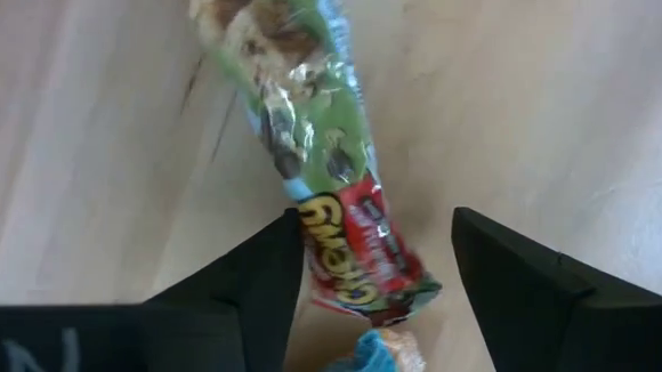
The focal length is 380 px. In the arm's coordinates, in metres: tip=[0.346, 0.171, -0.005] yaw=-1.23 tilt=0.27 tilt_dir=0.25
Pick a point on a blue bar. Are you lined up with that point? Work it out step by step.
Blue bar: pixel (378, 356)
Going straight down, the gripper lands at: (388, 228)
Offset right in the image ~ -0.003 m
Offset up in the image ~ -0.035 m
Image right, in the arm's axes = (cos(yaw), sin(yaw)) = (cos(-1.23), sin(-1.23)) = (0.334, -0.942)
Image up, in the arm's axes = (-sin(yaw), cos(yaw)) = (0.942, 0.334)
Move = offset right * image right + offset up * image up = -0.003 * (0.334, -0.942) + (-0.035) * (0.942, 0.334) = (-0.034, -0.009) m
New position = tip + move = (0.346, 0.171) + (-0.034, -0.009) = (0.312, 0.162) m
Distance to move = sqrt((-0.034)**2 + (-0.009)**2) = 0.035 m
Lined up (within 0.02 m)? 0.035 >= 0.02, so no
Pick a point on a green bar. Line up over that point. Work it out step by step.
Green bar: pixel (321, 155)
Going straight down, the gripper lands at: (388, 228)
Offset right in the image ~ -0.018 m
Offset up in the image ~ 0.022 m
Image right, in the arm's axes = (cos(yaw), sin(yaw)) = (cos(-1.23), sin(-1.23)) = (0.334, -0.942)
Image up, in the arm's axes = (-sin(yaw), cos(yaw)) = (0.942, 0.334)
Move = offset right * image right + offset up * image up = -0.018 * (0.334, -0.942) + 0.022 * (0.942, 0.334) = (0.015, 0.024) m
New position = tip + move = (0.346, 0.171) + (0.015, 0.024) = (0.361, 0.195) m
Distance to move = sqrt(0.015**2 + 0.024**2) = 0.028 m
Lined up before the move (within 0.02 m)? 0.028 >= 0.02, so no
